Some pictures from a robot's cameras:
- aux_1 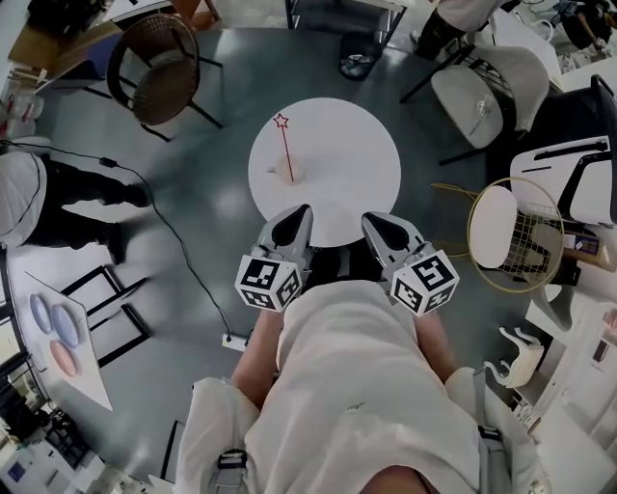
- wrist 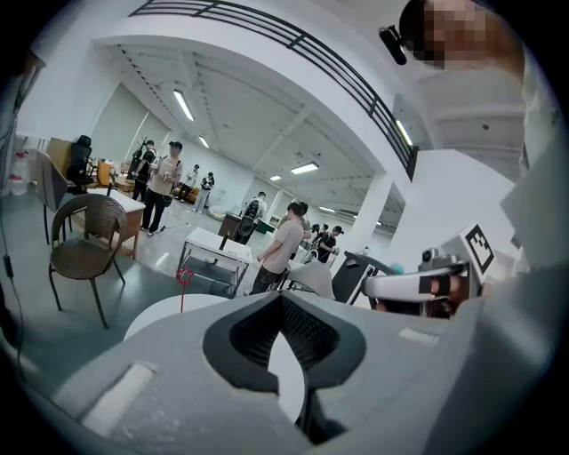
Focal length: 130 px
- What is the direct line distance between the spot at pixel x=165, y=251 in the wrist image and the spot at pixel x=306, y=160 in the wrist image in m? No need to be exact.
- Straight line: 3.7 metres.
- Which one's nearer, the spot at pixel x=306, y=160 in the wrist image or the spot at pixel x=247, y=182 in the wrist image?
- Pretty sure it's the spot at pixel x=306, y=160 in the wrist image.
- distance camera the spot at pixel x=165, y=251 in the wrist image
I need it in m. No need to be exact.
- It's about 1.8 metres away.
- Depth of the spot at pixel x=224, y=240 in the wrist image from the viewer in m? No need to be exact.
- Roughly 1.3 metres from the viewpoint.
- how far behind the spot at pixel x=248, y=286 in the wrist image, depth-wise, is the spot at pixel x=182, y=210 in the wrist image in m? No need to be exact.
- I'd say 1.9 metres.
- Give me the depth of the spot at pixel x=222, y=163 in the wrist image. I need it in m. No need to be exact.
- Maybe 4.9 metres.
